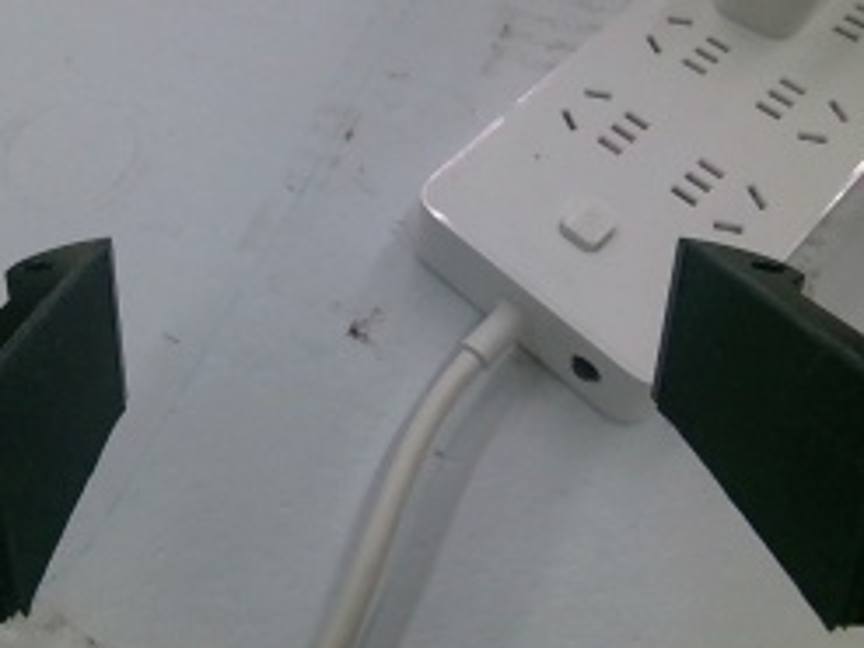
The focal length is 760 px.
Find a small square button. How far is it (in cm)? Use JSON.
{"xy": [585, 225], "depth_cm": 20.8}
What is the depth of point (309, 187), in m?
0.26
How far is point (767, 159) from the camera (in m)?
0.22
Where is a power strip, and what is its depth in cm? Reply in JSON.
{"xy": [704, 127], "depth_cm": 22.3}
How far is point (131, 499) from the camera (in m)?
0.21
